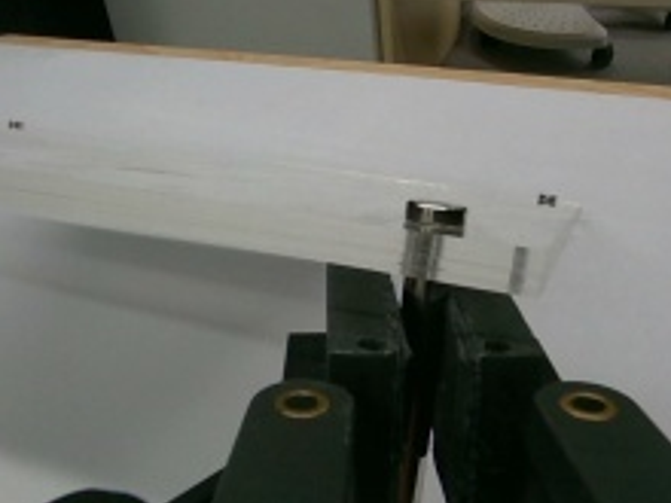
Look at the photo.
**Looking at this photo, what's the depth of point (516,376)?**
75mm.

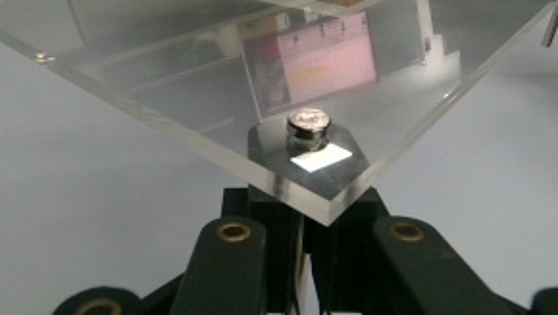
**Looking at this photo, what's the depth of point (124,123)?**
176mm.

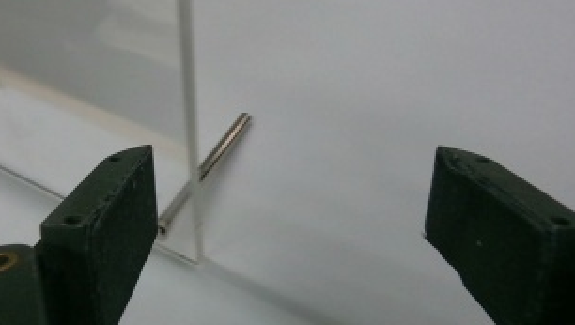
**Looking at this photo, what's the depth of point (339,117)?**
190mm.

